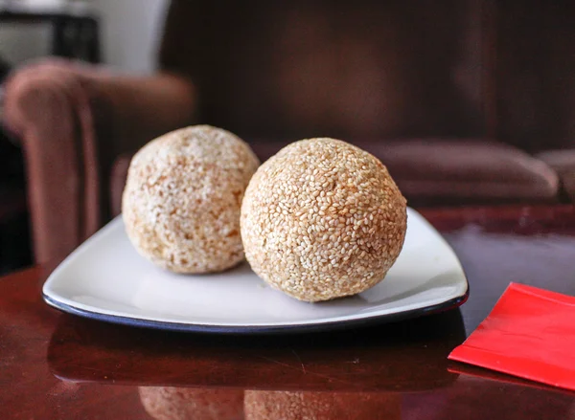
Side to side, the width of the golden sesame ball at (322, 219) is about 6.7 cm.
